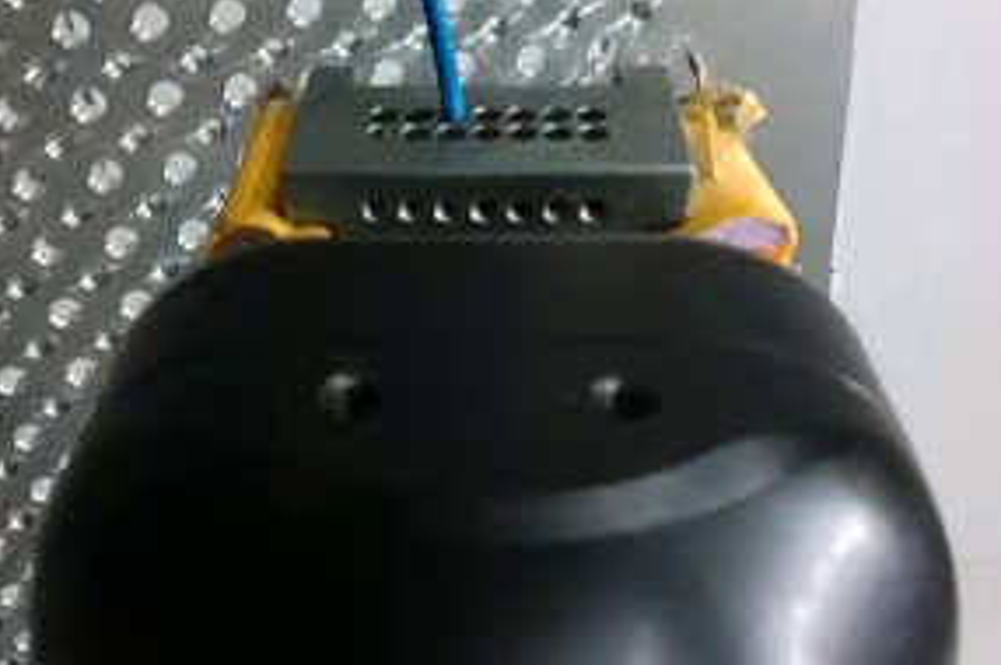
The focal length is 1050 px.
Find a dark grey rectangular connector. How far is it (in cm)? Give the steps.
Location: (568, 159)
Edges: (288, 150), (687, 150)
Size in pixels = 687 − 288 = 399 px
Actual size ≈ 4.7 cm
Depth = focal length × actual size / size in pixels = 1050 × 4.7 / 399 = 12.4 cm
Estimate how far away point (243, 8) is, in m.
0.277
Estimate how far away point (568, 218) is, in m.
0.126
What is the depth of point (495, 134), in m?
0.129
